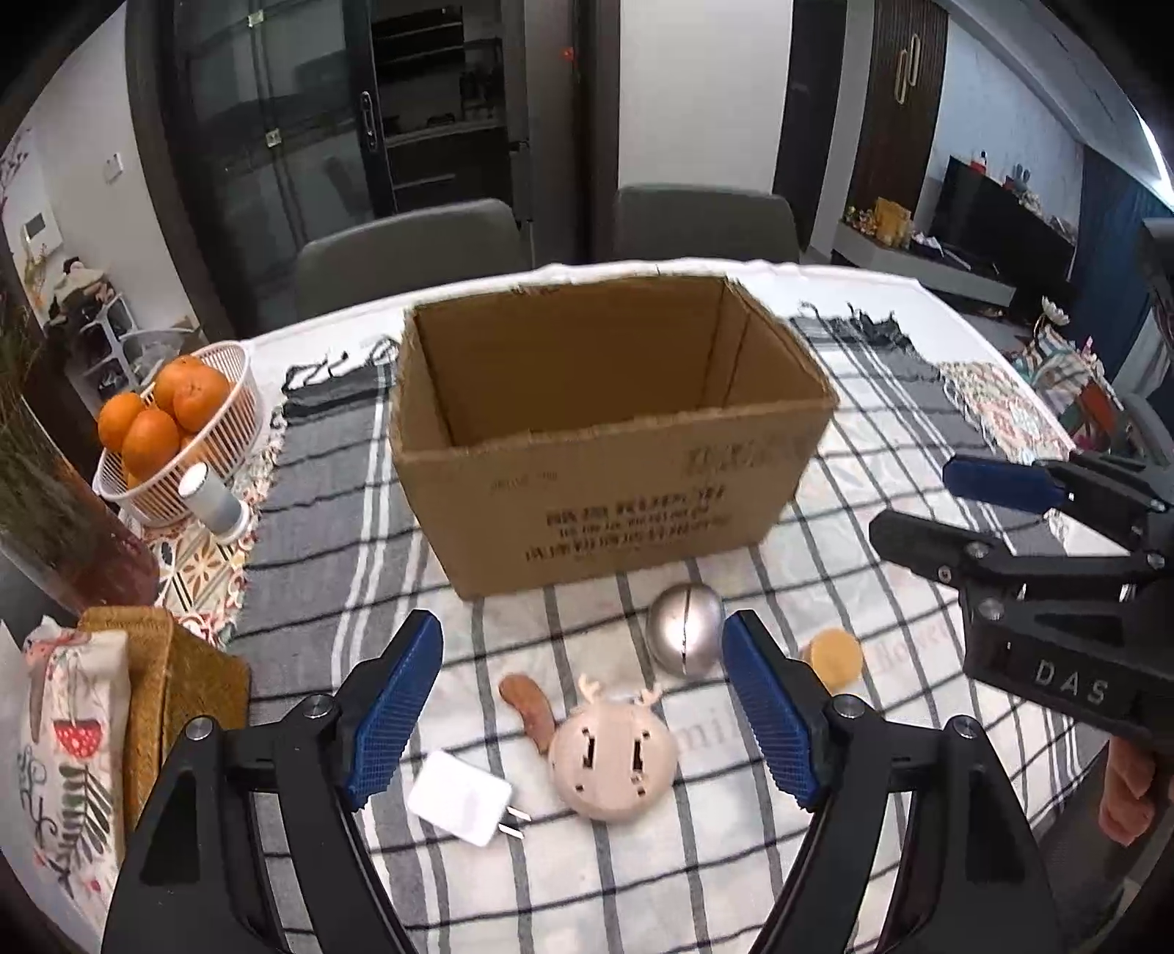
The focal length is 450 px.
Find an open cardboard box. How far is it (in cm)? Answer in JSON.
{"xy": [610, 434], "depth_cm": 19.4}
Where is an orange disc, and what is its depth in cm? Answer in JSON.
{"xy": [833, 655], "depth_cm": 23.6}
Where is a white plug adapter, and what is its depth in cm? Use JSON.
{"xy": [461, 798], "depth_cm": 20.5}
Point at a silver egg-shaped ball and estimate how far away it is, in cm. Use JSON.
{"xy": [684, 630], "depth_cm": 26.2}
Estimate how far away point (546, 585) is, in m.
0.305
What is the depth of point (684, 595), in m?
0.277
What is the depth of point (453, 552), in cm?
24.9
